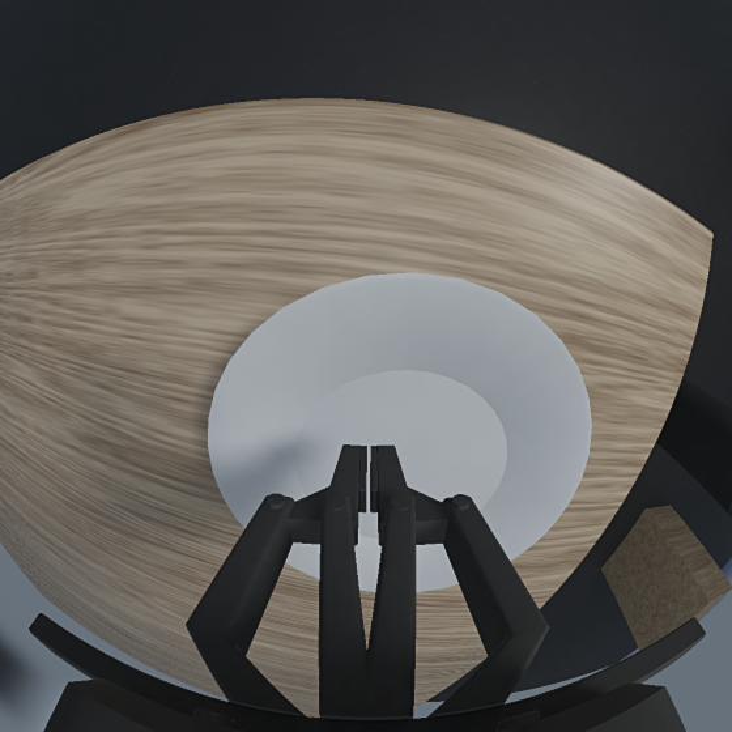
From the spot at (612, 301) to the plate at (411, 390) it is 4.1 inches.
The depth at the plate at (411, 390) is 5.2 inches.
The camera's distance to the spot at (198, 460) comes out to 6.3 inches.
